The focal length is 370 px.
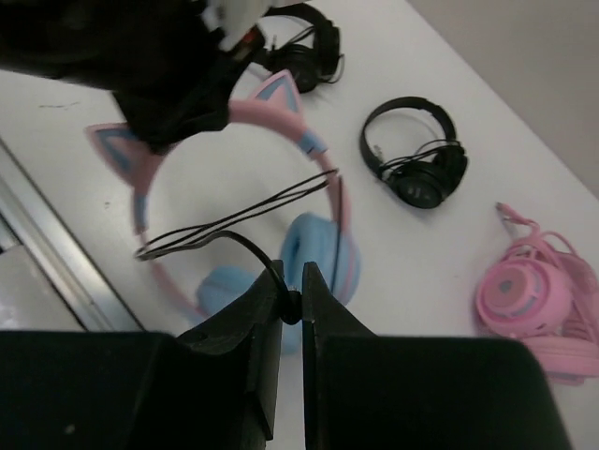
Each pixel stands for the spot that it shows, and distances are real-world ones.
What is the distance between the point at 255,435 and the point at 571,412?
1.895 ft

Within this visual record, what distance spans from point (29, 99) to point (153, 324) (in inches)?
11.87

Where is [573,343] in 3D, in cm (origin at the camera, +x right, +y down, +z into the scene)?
(29.0, 13.2, 39.7)

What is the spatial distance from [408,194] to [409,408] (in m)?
0.493

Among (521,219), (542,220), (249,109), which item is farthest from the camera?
(542,220)

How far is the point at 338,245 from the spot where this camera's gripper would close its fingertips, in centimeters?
12.3

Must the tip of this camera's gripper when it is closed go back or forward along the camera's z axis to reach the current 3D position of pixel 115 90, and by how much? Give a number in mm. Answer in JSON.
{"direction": "forward", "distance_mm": 36}

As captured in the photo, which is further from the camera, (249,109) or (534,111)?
(534,111)

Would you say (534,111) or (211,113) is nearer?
(211,113)

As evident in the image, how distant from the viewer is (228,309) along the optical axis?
0.307ft

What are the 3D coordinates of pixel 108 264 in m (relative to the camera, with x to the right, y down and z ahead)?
(-0.210, 0.045, 0.384)

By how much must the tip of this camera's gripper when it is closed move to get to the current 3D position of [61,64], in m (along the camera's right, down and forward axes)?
(-0.096, -0.084, 0.000)

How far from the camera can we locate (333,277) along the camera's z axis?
25.9 centimetres

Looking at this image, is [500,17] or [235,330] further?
[500,17]

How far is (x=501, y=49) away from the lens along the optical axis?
623 mm

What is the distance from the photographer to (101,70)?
0.540 feet

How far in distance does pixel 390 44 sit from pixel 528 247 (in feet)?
1.331

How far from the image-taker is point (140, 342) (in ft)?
0.109

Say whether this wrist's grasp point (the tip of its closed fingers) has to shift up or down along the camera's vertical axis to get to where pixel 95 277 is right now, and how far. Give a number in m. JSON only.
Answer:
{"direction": "down", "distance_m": 0.038}

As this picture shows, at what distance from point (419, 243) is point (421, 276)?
46 mm

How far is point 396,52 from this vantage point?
63.5 cm

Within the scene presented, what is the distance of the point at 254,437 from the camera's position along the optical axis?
7.0 centimetres

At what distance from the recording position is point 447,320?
0.474 meters

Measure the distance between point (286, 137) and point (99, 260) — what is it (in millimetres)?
239

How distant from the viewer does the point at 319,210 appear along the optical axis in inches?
18.89

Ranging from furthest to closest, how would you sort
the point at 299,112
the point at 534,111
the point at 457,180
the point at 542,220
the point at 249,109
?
1. the point at 534,111
2. the point at 542,220
3. the point at 457,180
4. the point at 299,112
5. the point at 249,109

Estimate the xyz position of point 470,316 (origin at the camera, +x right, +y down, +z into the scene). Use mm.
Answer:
(216, 125, 486)
